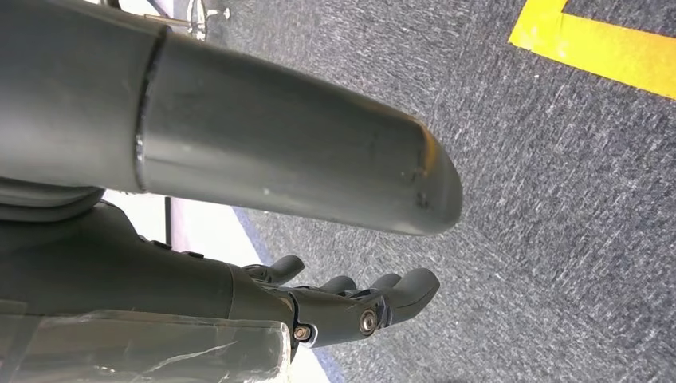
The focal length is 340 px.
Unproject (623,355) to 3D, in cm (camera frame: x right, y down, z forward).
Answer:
(43.9, 24.4, 52.0)

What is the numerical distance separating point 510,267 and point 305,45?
823 mm

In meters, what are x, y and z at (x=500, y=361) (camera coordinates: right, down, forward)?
(0.331, 0.336, 0.690)

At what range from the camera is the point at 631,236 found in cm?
48.6

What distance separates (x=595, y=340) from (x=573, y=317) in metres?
0.041

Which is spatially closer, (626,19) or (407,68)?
(626,19)

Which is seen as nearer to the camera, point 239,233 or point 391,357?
point 391,357

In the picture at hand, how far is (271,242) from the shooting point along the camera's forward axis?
1466 millimetres

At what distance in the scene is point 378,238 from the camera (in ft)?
3.042

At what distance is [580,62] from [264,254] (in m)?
1.333

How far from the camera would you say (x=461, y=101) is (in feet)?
2.163

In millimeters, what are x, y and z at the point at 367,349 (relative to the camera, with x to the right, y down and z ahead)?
(95, 470, 1045)

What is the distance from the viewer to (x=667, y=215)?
1.487 feet

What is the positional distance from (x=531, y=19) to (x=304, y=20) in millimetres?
672

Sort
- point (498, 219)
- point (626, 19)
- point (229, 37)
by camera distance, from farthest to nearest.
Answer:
1. point (229, 37)
2. point (498, 219)
3. point (626, 19)

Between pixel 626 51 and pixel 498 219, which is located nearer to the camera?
pixel 626 51

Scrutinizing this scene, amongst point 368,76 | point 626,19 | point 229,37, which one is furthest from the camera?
point 229,37

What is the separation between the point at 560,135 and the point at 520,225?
6.61 inches

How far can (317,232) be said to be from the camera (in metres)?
1.161

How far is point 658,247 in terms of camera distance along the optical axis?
466 mm

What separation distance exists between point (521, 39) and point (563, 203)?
0.276m

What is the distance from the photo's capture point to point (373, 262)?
3.147ft

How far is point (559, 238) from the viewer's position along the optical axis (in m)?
0.563
